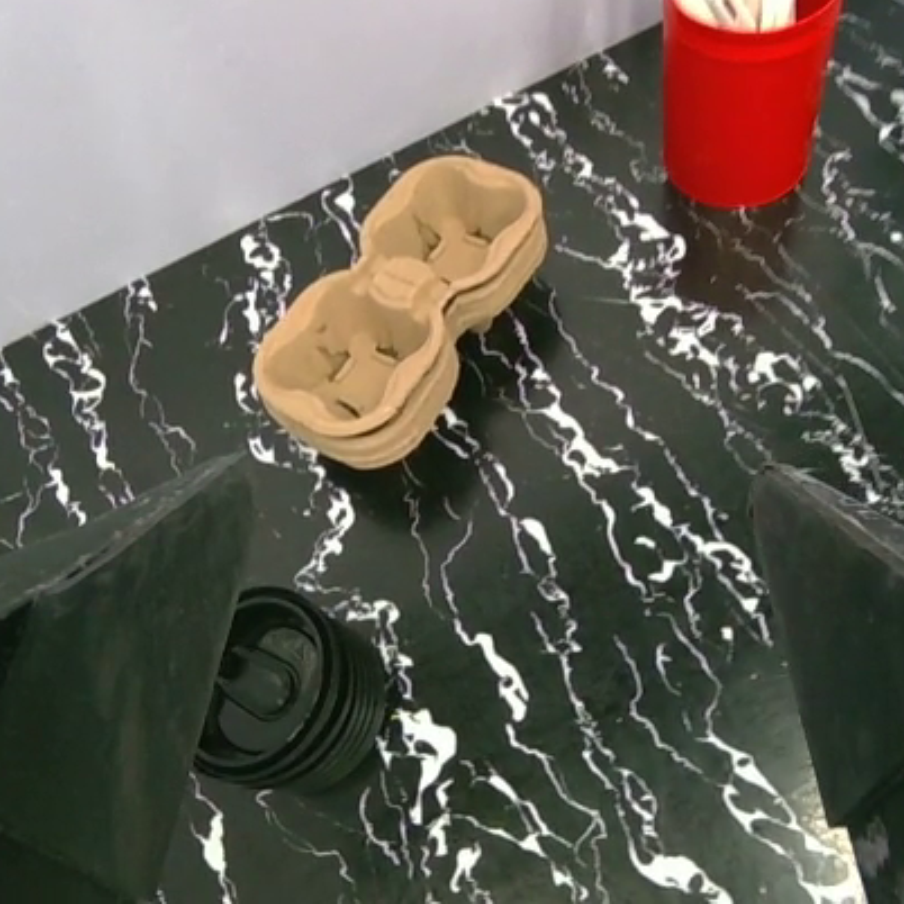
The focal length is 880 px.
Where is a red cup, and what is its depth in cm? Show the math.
Pixel: (743, 88)
Edge pixels: (664, 50), (820, 81)
Span in the image = sqrt((820 - 664)**2 + (81 - 50)**2) = 159 px
True span ~ 10.0 cm
Distance from the camera = focal length * true span / span in the image = 880 * 10.0 / 159 = 55.3 cm
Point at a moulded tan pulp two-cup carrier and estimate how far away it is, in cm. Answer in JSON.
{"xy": [358, 365], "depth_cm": 55.7}
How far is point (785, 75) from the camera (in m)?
0.527
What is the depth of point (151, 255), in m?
0.663
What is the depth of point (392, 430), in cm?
49.7
